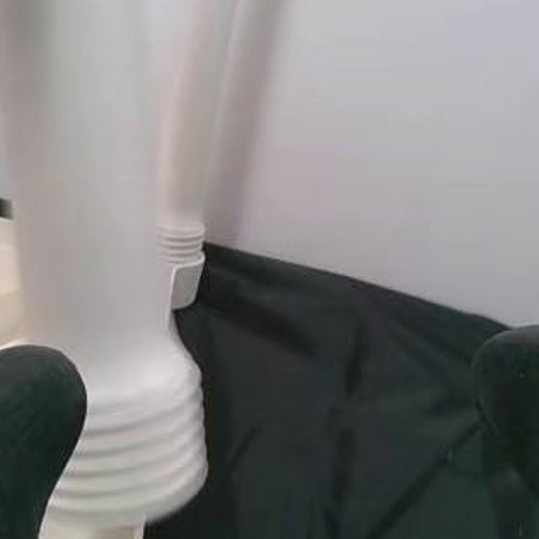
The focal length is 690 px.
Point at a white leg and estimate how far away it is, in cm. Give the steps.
Pixel: (188, 137)
Edges: (171, 95), (219, 102)
Size in pixels = √((219 − 171)² + (102 − 95)²) = 49 px
True size ≈ 3.6 cm
Depth = focal length × true size / size in pixels = 690 × 3.6 / 49 = 50.7 cm
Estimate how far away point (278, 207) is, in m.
0.50
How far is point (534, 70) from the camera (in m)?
0.45
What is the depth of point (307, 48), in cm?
47.0
